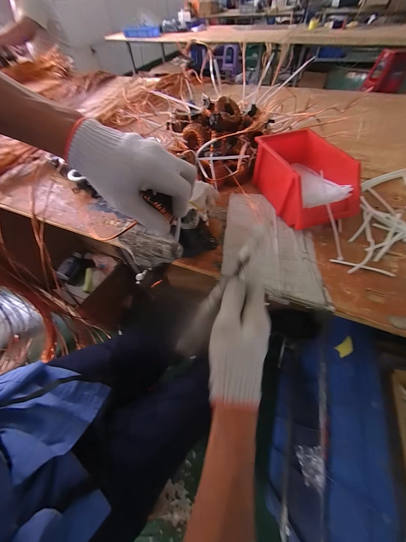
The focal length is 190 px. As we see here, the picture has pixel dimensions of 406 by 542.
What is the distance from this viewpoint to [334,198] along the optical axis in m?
0.405

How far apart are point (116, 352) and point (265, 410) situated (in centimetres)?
79.5

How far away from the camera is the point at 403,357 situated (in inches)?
16.12

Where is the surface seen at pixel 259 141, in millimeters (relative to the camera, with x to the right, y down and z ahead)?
(136, -312, 459)

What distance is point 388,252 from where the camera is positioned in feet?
1.296

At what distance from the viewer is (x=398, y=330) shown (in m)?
0.314

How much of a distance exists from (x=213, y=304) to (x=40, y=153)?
0.735 m

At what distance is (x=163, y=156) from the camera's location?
211mm

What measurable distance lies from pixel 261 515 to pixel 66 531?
0.756 m

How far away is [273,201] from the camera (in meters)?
0.499

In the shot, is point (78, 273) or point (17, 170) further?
point (78, 273)

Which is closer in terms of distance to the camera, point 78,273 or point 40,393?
point 40,393

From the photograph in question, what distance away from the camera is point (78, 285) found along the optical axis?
0.963 m

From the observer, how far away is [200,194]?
0.357 metres

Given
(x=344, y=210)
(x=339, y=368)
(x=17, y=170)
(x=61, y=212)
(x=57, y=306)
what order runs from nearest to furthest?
(x=344, y=210) < (x=339, y=368) < (x=61, y=212) < (x=17, y=170) < (x=57, y=306)

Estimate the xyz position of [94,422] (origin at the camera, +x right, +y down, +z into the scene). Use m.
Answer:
(-0.222, 0.309, 0.390)

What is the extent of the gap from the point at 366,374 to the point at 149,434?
46.9 centimetres

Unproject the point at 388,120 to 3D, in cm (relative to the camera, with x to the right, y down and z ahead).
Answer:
(69.2, -55.9, 71.1)

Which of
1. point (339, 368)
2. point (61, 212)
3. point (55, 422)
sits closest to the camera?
point (55, 422)

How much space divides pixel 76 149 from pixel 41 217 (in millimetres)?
426

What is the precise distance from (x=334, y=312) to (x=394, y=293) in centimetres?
11.9

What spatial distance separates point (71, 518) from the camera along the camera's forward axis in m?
0.298

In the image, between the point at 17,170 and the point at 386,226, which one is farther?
the point at 17,170
